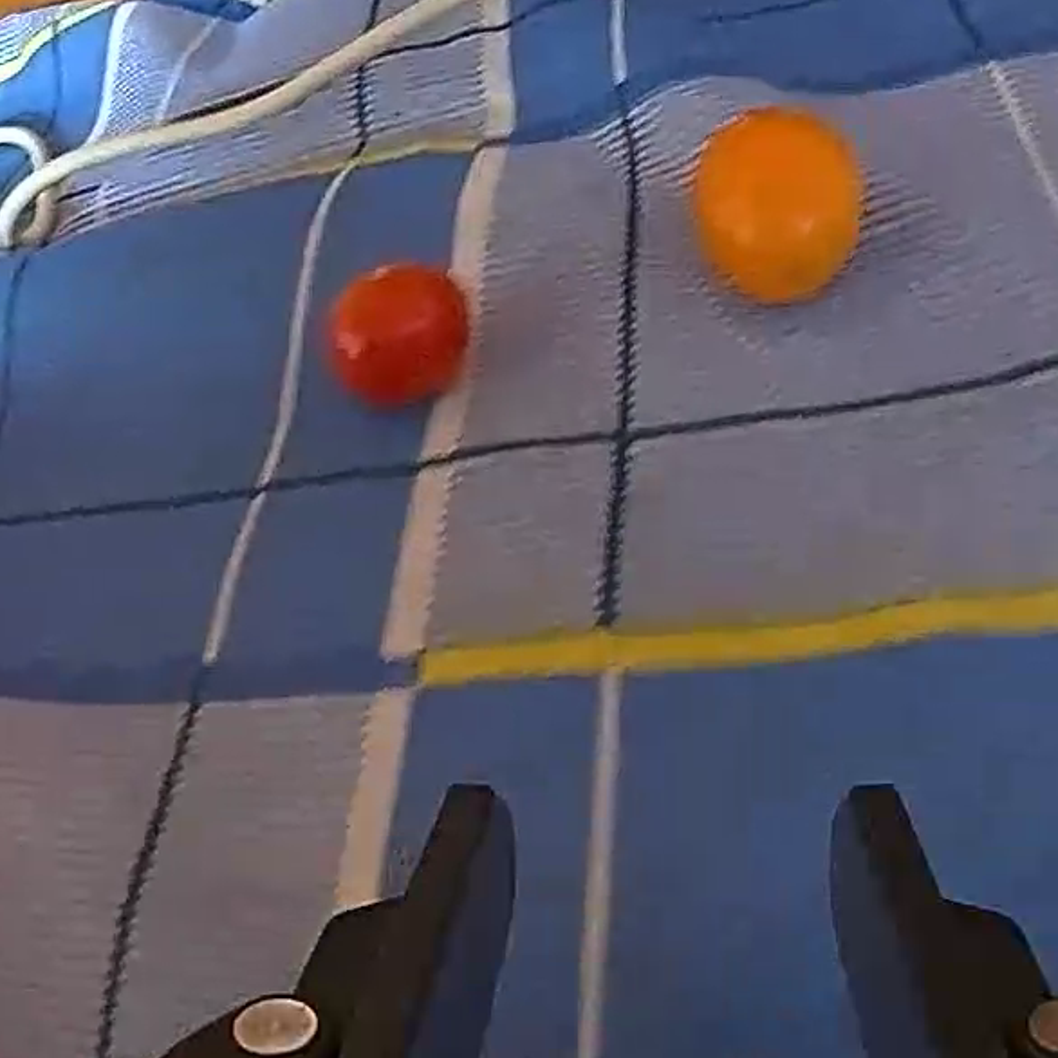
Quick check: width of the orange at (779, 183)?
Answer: 32mm wide.
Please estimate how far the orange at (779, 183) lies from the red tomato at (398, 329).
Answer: My estimate is 77mm.
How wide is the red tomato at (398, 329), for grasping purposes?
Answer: 28mm wide.
